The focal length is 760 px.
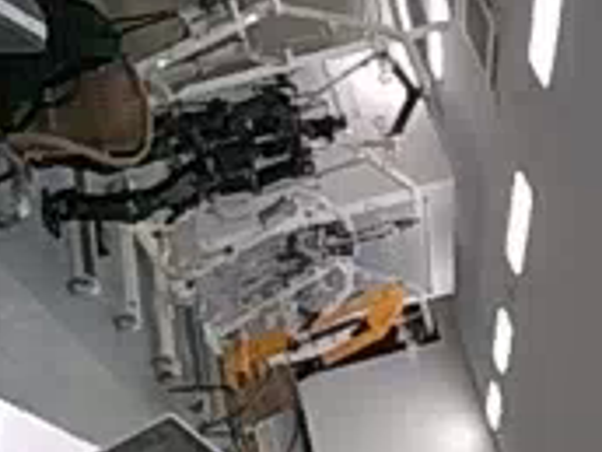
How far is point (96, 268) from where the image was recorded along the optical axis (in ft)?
13.084

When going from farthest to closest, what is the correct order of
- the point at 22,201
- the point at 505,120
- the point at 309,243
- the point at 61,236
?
1. the point at 505,120
2. the point at 309,243
3. the point at 61,236
4. the point at 22,201

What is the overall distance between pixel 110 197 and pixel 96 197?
6.0 centimetres

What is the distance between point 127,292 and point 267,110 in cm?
149.4

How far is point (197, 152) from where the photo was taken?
11.015ft

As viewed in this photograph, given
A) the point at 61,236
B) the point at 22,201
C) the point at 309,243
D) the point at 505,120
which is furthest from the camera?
the point at 505,120

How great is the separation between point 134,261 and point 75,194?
909mm

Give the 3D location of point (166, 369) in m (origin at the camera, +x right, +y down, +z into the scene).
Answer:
(-0.779, 0.847, 4.533)

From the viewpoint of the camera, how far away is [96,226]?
3906mm

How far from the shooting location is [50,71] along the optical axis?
213.0 centimetres

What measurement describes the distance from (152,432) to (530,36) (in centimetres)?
421.9

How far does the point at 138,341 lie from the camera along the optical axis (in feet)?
14.336

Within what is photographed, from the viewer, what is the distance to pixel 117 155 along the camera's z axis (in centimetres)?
236.8

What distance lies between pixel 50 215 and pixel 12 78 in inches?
54.62

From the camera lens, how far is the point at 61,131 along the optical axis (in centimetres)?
231.7

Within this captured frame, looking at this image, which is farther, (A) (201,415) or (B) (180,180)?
(A) (201,415)

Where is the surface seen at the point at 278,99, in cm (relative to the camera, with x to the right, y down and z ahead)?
(-8.5, -51.1, 316.7)

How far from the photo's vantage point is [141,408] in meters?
4.083

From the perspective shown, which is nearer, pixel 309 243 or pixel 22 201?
pixel 22 201

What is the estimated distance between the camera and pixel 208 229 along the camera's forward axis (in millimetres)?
5314

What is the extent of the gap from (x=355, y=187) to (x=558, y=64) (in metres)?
2.884

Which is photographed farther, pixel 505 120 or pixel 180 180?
pixel 505 120

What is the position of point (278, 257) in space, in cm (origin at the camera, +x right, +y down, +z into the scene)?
(-11.8, 18.1, 430.1)
